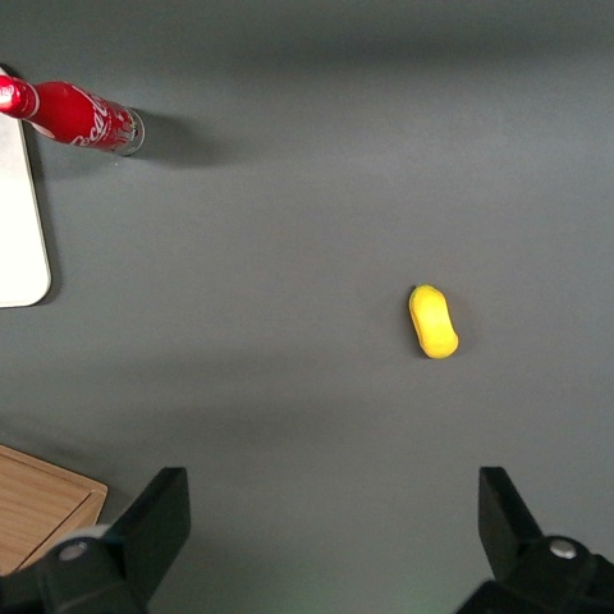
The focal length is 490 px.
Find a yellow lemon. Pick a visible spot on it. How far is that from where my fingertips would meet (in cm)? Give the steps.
Where the fingertips would meet: at (328, 477), depth: about 15.5 cm
Yellow lemon: at (427, 303), depth: about 53.4 cm
Forward = object depth - fingertip depth = 53.4 - 15.5 = 37.9 cm
Right of the fingertips: about 8.4 cm
Down from the fingertips: about -5.7 cm
Distance = sqrt(forward^2 + right^2 + down^2) = sqrt(37.9^2 + 8.4^2 + (-5.7)^2) = 39.2 cm
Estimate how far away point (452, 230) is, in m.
0.566
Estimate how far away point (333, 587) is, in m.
0.650
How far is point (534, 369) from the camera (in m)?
0.600
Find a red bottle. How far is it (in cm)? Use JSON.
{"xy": [64, 111], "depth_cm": 40.1}
